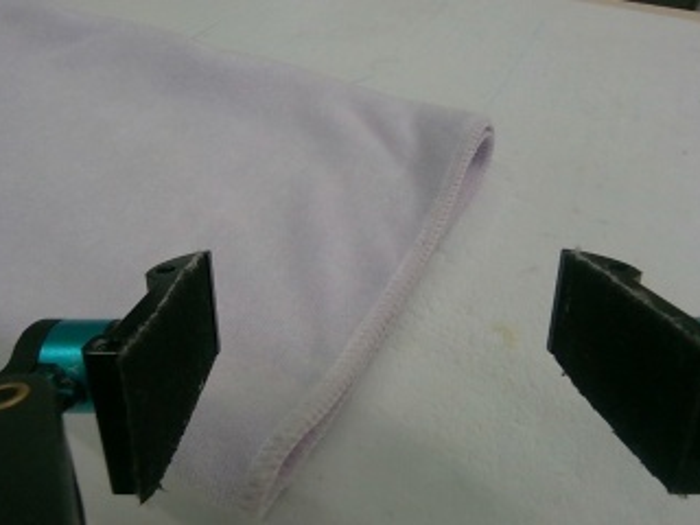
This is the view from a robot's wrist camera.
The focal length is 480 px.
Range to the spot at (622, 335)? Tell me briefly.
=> Maybe 3.1 inches.
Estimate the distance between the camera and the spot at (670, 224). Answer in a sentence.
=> I'd estimate 7.8 inches.
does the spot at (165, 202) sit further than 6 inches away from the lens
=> yes
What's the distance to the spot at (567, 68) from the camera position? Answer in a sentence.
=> The spot at (567, 68) sits about 11.2 inches away.
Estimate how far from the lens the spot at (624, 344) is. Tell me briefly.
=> Somewhere near 3.1 inches.
